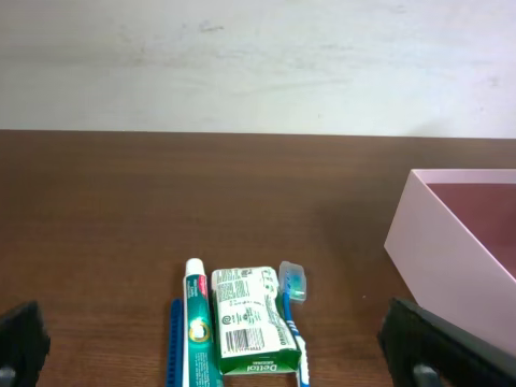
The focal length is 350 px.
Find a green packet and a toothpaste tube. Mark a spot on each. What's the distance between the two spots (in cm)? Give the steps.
Green packet: pixel (257, 349), depth ≈ 23.4 cm
Toothpaste tube: pixel (198, 342), depth ≈ 25.4 cm
Gap in the image plane ≈ 4.1 cm
Depth gap = 25.4 - 23.4 = 2.0 cm
Distance = sqrt(gap in the image plane^2 + depth gap^2) = sqrt(4.1^2 + 2.0^2) = 4.6 cm
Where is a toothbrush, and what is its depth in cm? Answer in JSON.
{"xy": [291, 272], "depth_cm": 32.0}
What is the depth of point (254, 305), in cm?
26.2
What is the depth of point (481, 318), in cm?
22.9
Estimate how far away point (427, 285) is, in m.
0.292
